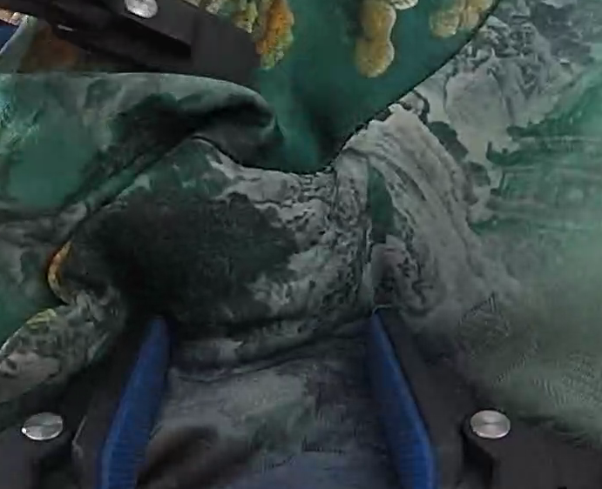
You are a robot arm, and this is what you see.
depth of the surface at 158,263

About 0.098 metres

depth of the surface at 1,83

About 0.083 metres

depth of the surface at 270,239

About 0.104 metres

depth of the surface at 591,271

About 0.106 metres

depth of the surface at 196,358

About 0.105 metres

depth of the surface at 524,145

About 0.122 metres

